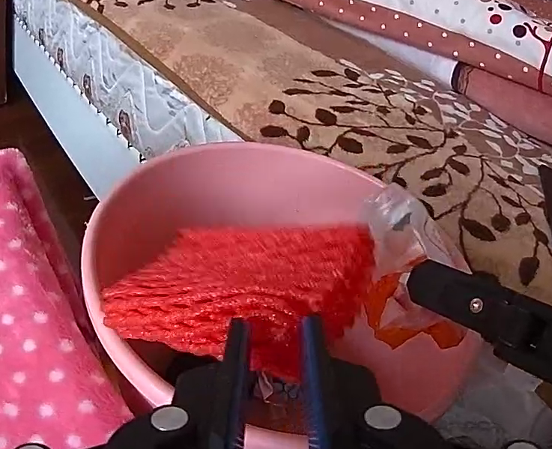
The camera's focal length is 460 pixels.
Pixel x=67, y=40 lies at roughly 77cm from the camera.
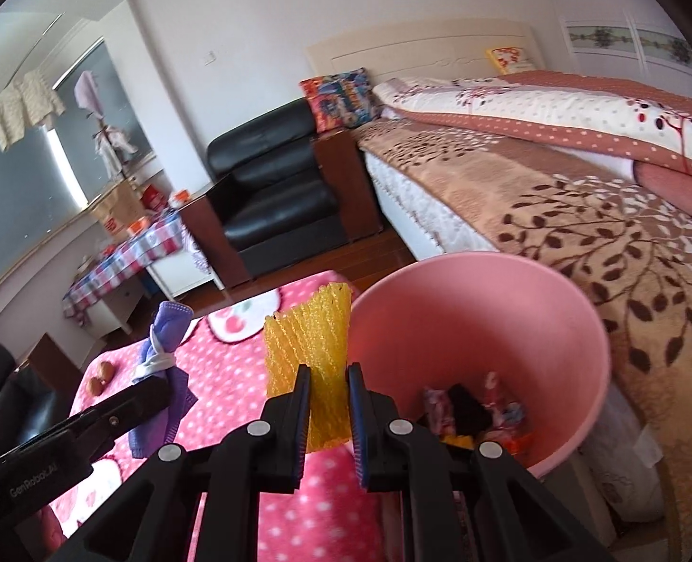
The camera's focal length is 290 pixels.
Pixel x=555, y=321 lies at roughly 22cm from the camera.
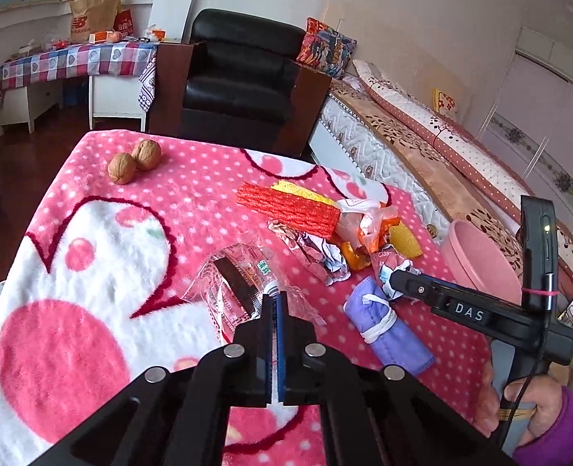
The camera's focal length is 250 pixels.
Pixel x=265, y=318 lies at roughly 10cm from the camera.
